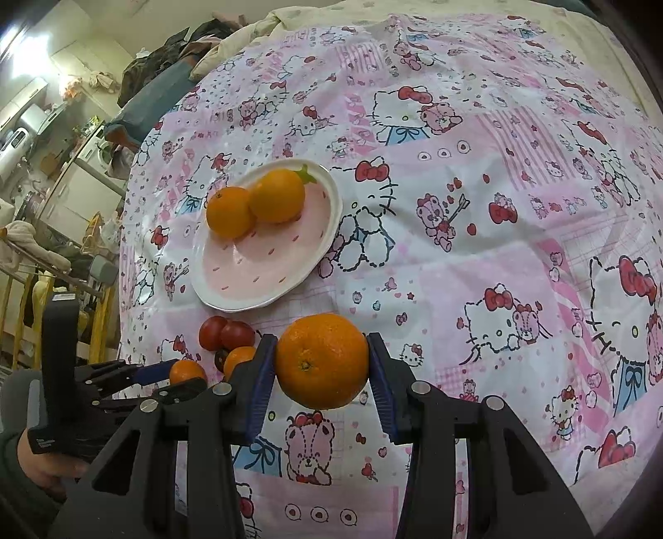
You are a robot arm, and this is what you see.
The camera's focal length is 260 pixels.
Checking the pink cartoon-print cloth at (477, 207) against the surface at (275, 313), the one with less depth is the pink cartoon-print cloth at (477, 207).
Measured from the camera, the surface at (254, 88) is 41 cm away.
The actual distance between the pink cartoon-print cloth at (477, 207) and the surface at (347, 266) is close to 13 cm.
Of the pair the surface at (170, 278) and the surface at (444, 118), the one farther out is the surface at (170, 278).
The surface at (132, 371) sits 19 cm from the camera.
Looking through the camera, the surface at (265, 462) is about 17 cm away.
